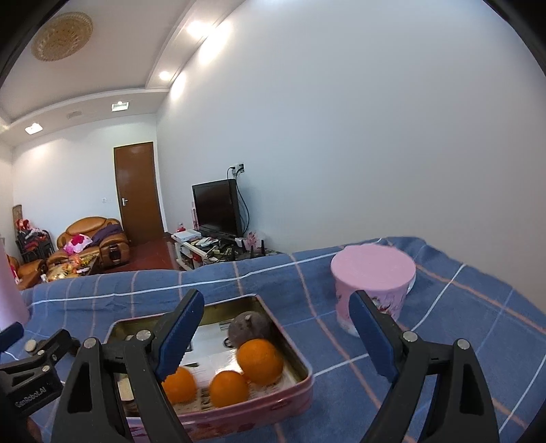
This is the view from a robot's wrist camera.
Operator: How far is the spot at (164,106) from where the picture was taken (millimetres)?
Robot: About 2898 millimetres.
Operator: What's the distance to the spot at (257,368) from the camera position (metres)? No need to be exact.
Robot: About 0.15 metres.
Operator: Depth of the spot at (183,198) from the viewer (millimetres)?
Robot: About 2762 millimetres.
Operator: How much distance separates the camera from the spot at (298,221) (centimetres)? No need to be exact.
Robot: About 127 centimetres.
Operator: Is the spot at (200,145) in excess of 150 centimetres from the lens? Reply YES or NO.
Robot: YES.
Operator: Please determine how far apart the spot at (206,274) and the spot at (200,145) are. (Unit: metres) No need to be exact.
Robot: About 2.17 metres.
